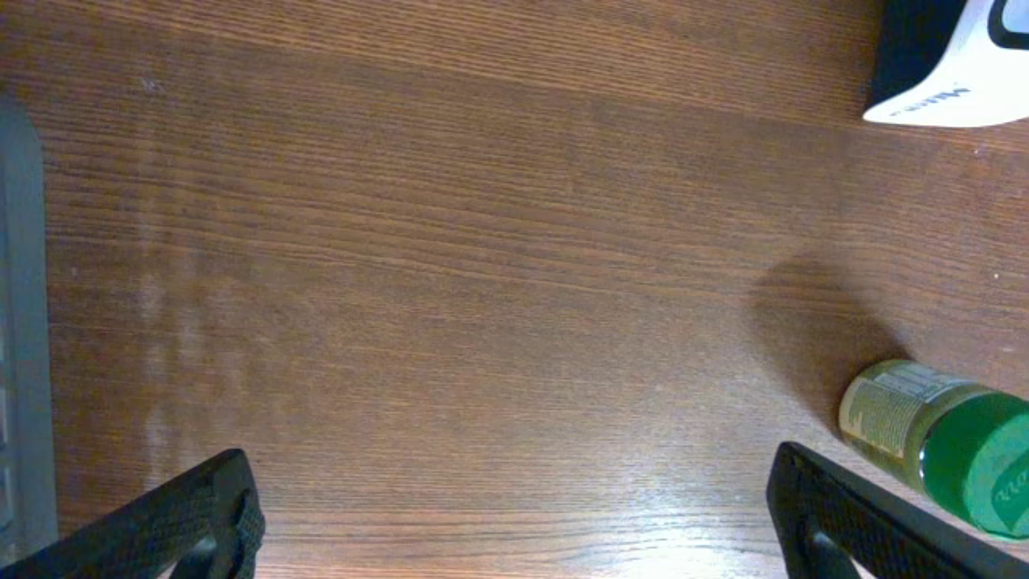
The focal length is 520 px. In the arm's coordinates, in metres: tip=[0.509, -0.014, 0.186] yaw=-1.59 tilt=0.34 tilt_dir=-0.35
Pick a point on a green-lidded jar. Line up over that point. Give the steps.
Green-lidded jar: pixel (930, 425)
Where the gripper would land: (474, 305)
Gap right in the image ~ 0.227 m
Gap up in the image ~ -0.054 m
Image right, in the arm's axes = (cos(yaw), sin(yaw)) = (cos(-1.59), sin(-1.59)) = (-0.019, -1.000)
Image up, in the arm's axes = (-sin(yaw), cos(yaw)) = (1.000, -0.019)
Move = gap right * image right + gap up * image up = 0.227 * (-0.019, -1.000) + (-0.054) * (1.000, -0.019) = (-0.058, -0.226) m
Goal = tip + move = (0.509, -0.014) + (-0.058, -0.226) = (0.451, -0.240) m
Distance to move = sqrt((-0.058)**2 + (-0.226)**2) = 0.233 m
Already lined up (within 0.02 m)? 0.233 >= 0.02, so no
